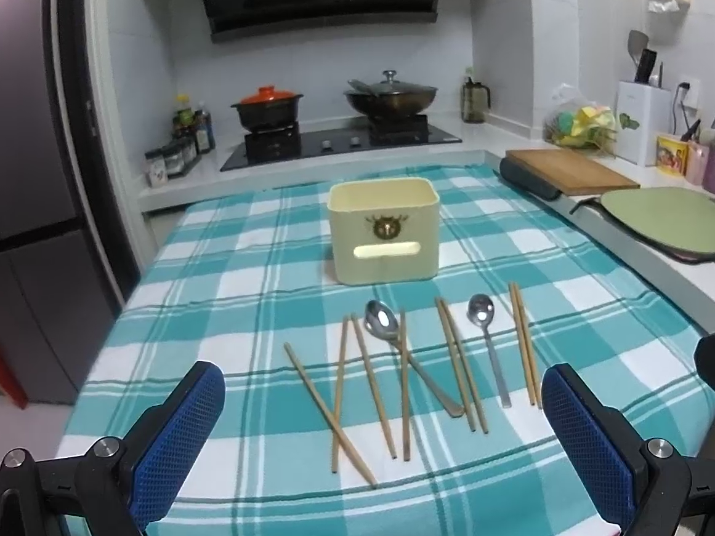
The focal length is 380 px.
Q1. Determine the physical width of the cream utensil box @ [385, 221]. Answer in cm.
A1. roughly 15.2 centimeters

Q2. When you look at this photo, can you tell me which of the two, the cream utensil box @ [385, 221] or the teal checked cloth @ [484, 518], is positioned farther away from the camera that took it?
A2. The farther one is the cream utensil box.

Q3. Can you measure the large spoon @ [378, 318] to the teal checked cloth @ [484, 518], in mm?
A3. Roughly 273 millimeters.

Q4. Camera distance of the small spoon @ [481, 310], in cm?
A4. The small spoon @ [481, 310] sits about 47.2 centimeters away.

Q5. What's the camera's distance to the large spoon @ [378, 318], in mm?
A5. Around 468 millimeters.

